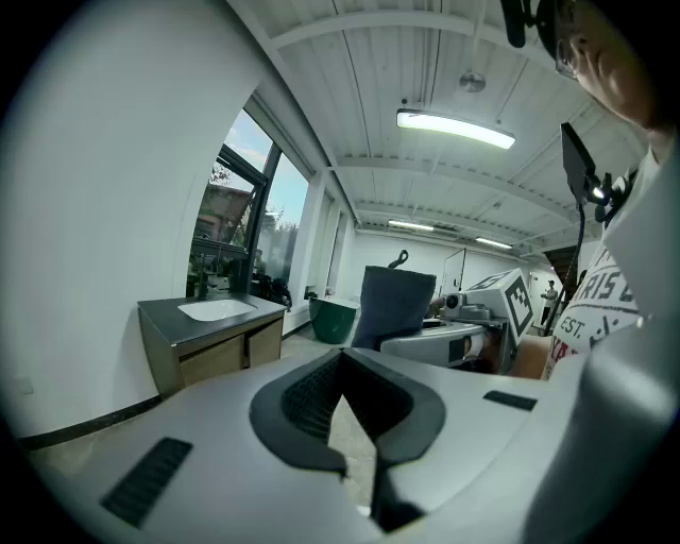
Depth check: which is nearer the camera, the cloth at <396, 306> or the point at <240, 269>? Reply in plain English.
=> The cloth at <396, 306> is in front.
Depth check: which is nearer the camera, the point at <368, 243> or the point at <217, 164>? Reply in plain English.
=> The point at <217, 164> is in front.
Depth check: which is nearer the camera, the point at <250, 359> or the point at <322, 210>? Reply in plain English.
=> The point at <250, 359> is in front.
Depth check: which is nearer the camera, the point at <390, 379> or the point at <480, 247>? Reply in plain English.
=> The point at <390, 379> is in front.
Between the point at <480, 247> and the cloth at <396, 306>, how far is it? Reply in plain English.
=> roughly 5.48 m
